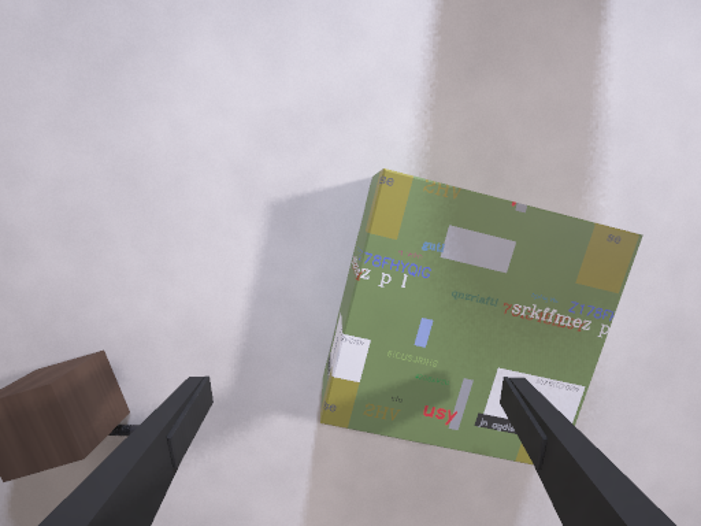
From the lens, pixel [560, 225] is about 132 mm away.
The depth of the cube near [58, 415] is 142 mm.
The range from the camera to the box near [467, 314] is 136 mm.
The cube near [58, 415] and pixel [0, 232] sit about 86 mm from each other.
